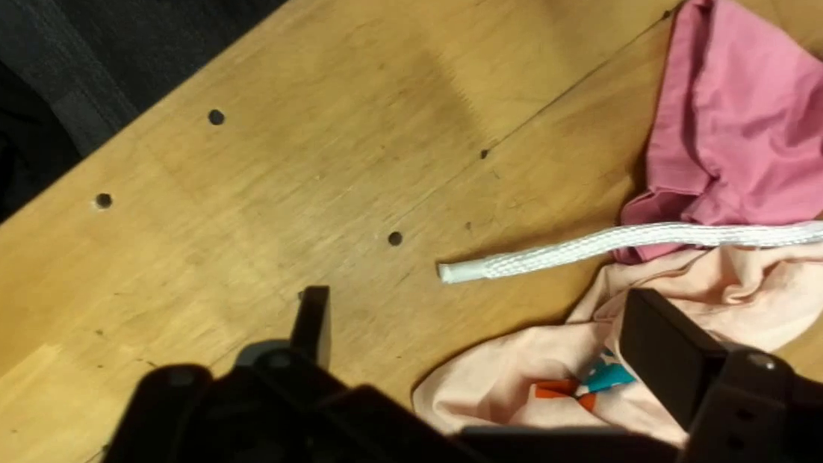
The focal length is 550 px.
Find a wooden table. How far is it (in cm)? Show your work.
Position in the image: (343, 153)
Edge pixels: (233, 45), (465, 346)
Apparent span = √((465 - 233)² + (346 - 45)²) = 380 px
True span ≈ 24.5 cm
Distance = focal length × true span / apparent span = 550 × 24.5 / 380 = 35.5 cm
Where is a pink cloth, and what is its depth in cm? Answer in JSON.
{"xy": [754, 122], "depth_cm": 34.5}
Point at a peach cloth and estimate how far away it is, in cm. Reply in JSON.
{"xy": [523, 364], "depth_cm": 38.1}
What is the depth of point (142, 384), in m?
0.106
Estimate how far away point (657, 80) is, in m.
0.359
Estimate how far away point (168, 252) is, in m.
0.330
